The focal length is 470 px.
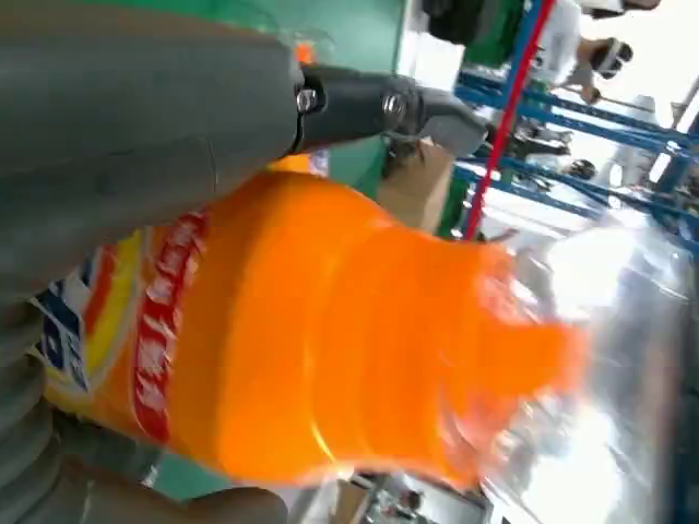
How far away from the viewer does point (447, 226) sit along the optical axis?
2.883m

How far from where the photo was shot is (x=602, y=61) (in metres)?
2.091

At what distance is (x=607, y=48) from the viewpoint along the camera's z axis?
2.080 meters

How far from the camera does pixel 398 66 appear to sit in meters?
0.817

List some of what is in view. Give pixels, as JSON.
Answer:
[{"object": "bottle", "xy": [306, 329]}]
